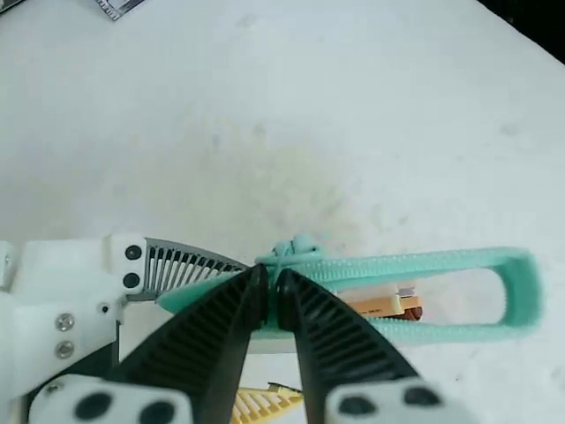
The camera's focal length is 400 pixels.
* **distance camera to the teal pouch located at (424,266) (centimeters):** 16
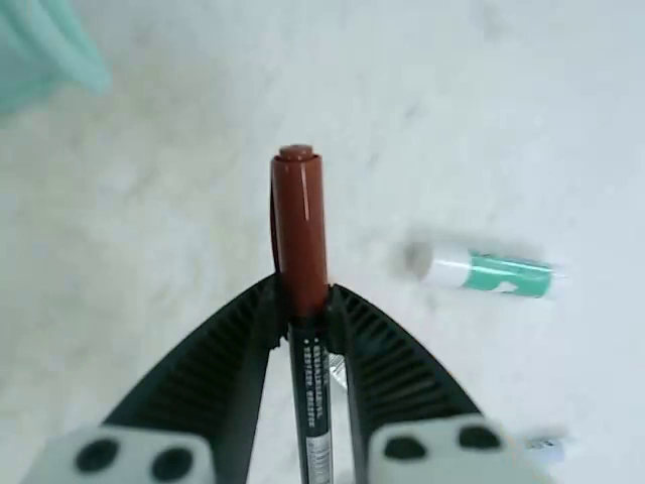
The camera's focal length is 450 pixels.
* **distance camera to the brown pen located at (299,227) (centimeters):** 12
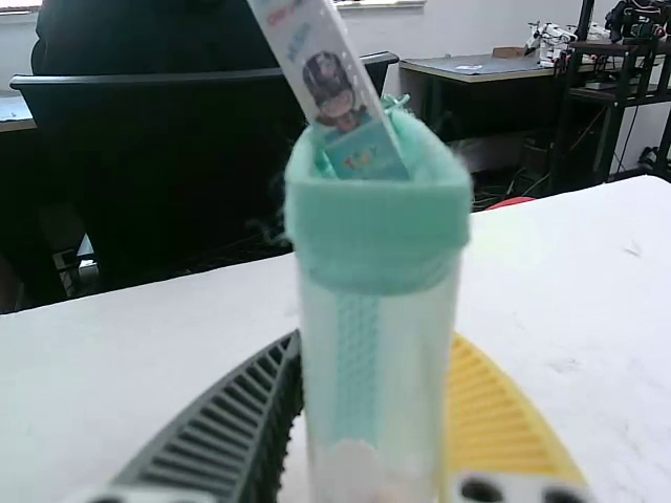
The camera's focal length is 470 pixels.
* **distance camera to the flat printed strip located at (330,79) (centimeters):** 12
